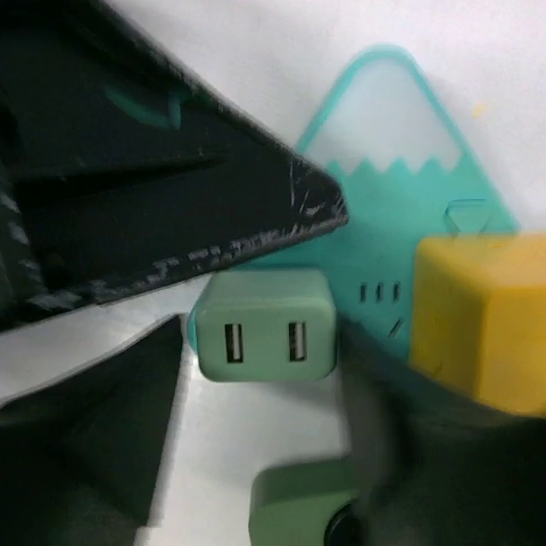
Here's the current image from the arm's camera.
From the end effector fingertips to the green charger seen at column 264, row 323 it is 0.031 m.
